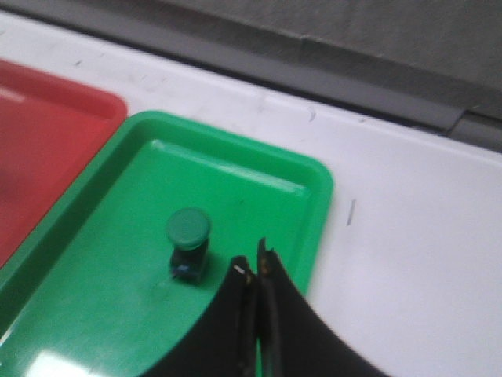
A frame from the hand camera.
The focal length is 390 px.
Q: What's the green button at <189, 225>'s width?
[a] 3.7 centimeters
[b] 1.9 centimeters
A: [a]
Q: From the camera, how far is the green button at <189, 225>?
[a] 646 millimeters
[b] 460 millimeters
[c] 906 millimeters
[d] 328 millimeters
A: [d]
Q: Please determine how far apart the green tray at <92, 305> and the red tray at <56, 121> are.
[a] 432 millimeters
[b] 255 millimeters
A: [b]
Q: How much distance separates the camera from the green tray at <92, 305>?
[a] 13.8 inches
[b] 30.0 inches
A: [a]
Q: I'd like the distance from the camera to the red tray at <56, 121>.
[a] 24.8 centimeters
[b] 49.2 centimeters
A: [b]
